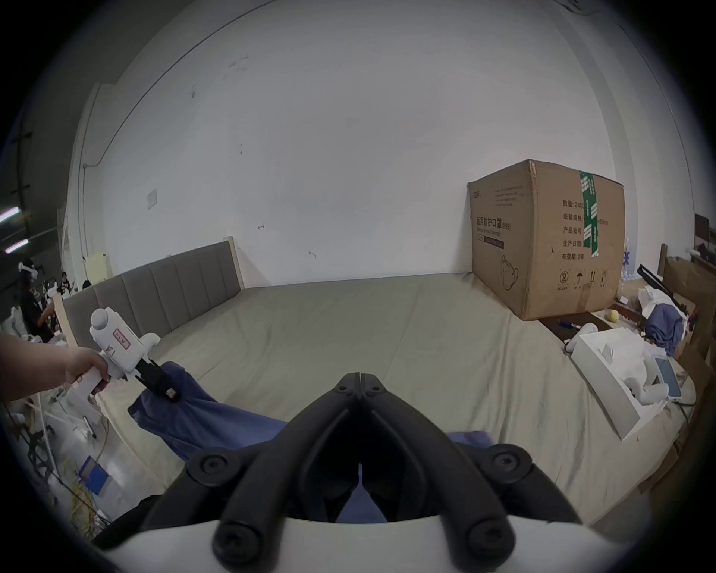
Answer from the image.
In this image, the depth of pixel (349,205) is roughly 44.3 in.
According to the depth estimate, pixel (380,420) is 2.8 in from the camera.
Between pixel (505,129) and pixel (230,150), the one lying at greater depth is pixel (230,150).
